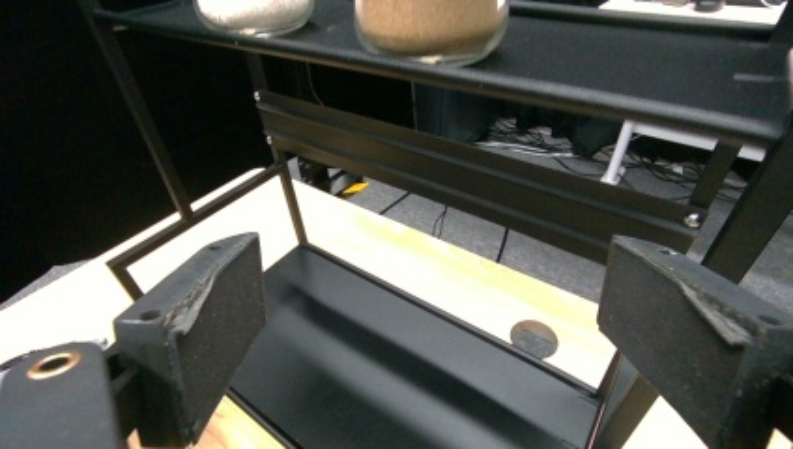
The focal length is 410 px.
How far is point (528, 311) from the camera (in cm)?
40.7
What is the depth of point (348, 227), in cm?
52.2
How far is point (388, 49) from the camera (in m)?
0.154
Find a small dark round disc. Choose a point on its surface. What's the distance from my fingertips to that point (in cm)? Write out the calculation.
Where the fingertips would meet: pixel (428, 247), depth ≈ 11.2 cm
Small dark round disc: pixel (532, 337), depth ≈ 38.2 cm
Forward = object depth - fingertip depth = 38.2 - 11.2 = 27.0 cm
Right of the fingertips ≈ 11.9 cm
Down from the fingertips ≈ 10.0 cm
Total distance = sqrt(forward^2 + right^2 + down^2) = sqrt(27.0^2 + 11.9^2 + 10.0^2) = 31.2 cm
